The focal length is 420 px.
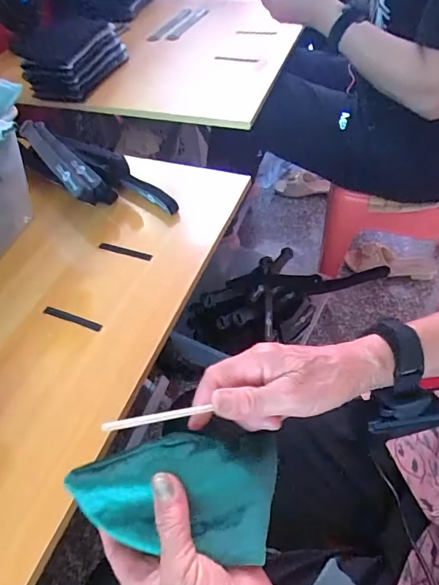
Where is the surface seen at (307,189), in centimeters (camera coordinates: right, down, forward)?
(27.9, -33.0, 133.1)

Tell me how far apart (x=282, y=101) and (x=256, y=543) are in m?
0.741

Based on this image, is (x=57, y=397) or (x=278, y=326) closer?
(x=57, y=397)

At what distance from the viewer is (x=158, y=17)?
0.981 metres

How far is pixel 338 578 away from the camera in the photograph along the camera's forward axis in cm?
25.3

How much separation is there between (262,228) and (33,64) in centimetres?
75.1

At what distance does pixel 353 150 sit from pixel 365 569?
71.2 centimetres

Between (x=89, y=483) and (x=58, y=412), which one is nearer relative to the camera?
(x=89, y=483)

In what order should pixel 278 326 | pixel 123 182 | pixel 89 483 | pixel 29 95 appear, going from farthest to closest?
pixel 278 326 > pixel 29 95 > pixel 123 182 > pixel 89 483

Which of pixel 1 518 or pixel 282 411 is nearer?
pixel 282 411

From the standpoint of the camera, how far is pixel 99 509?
300 mm

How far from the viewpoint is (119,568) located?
0.299 meters

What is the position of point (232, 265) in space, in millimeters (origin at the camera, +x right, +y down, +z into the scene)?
(34, -68, 1049)

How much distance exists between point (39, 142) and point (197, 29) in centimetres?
50.3

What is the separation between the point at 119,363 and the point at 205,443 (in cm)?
15.0

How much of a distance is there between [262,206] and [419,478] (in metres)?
1.022

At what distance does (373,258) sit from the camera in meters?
1.125

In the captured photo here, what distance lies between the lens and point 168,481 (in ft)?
0.948

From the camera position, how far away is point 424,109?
2.005 feet

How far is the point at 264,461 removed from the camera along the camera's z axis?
0.313 meters

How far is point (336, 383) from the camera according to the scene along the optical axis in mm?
308

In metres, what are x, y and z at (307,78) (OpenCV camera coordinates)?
(0.155, -0.381, 0.742)

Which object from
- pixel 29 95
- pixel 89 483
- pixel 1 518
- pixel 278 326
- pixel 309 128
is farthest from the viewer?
pixel 278 326
